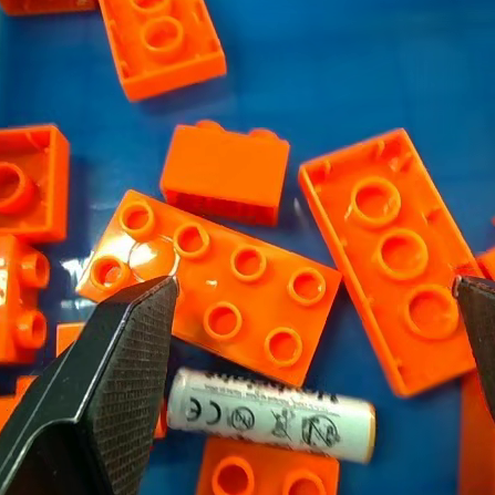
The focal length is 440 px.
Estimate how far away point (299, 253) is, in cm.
12.0
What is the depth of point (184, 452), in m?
0.107
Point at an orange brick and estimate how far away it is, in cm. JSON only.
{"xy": [400, 250], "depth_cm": 11.0}
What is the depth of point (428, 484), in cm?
10.3
